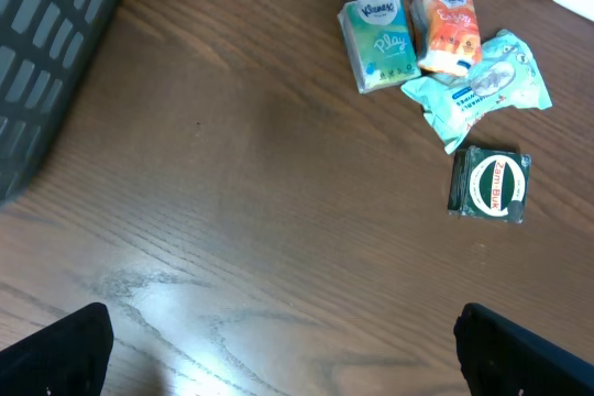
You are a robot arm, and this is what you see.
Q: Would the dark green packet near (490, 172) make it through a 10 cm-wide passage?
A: Yes
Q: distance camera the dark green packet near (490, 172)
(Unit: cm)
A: 32.3 cm
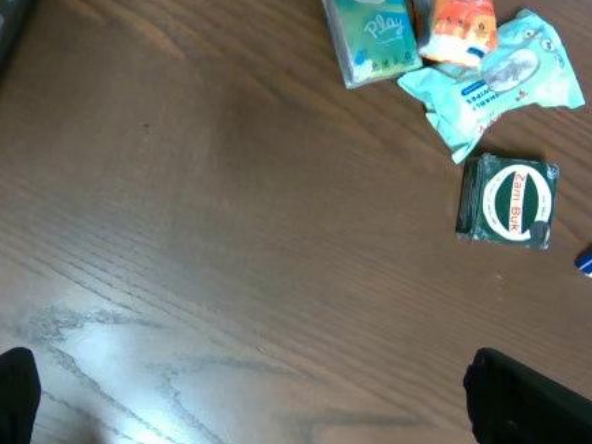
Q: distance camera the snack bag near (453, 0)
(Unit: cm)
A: 28.8 cm
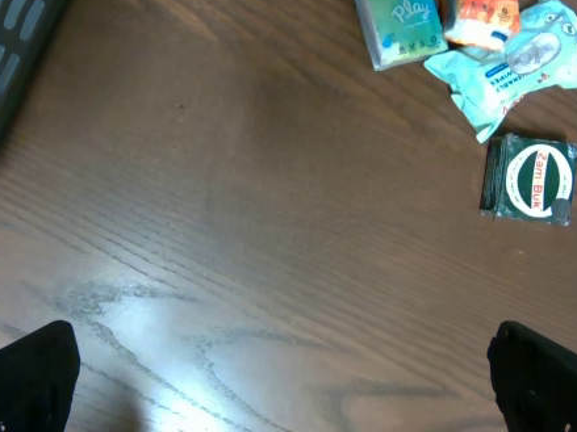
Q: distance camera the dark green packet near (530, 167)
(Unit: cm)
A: 32.2 cm
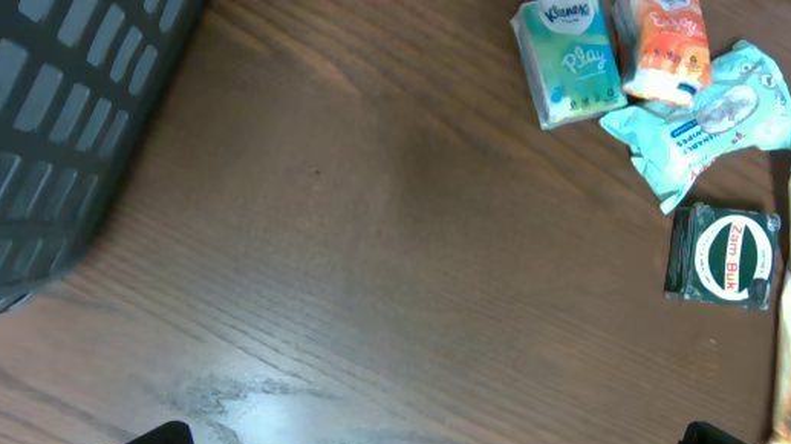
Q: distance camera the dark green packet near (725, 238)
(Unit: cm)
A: 32.2 cm
